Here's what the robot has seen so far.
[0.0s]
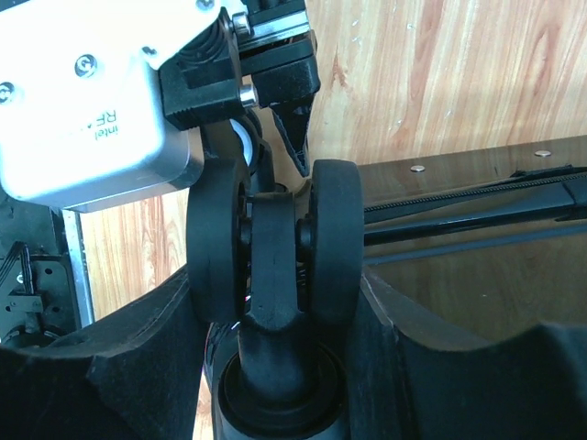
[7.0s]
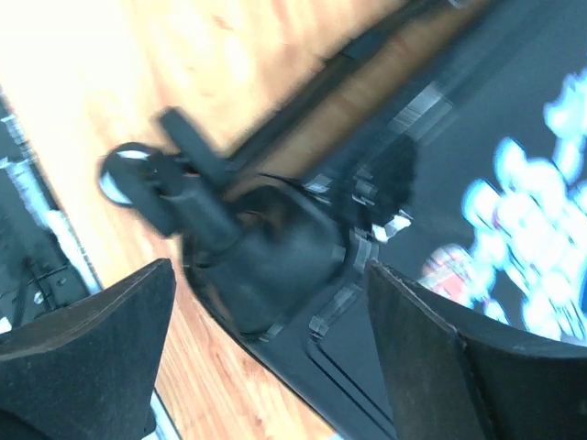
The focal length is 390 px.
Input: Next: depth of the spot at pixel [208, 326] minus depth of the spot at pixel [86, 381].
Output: 35.9 cm
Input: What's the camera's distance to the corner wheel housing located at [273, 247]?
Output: 19.3 cm
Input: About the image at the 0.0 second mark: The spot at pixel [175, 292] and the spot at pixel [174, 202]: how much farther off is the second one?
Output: 22.1 cm
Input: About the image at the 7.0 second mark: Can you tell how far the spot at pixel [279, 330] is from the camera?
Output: 20.1 cm
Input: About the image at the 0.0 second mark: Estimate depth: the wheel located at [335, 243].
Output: 11.2 cm
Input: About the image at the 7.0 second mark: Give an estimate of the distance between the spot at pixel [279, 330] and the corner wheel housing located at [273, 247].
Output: 4.3 cm
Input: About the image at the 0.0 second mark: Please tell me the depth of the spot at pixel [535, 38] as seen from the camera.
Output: 30.4 cm
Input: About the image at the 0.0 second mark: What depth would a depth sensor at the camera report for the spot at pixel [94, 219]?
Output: 32.1 cm
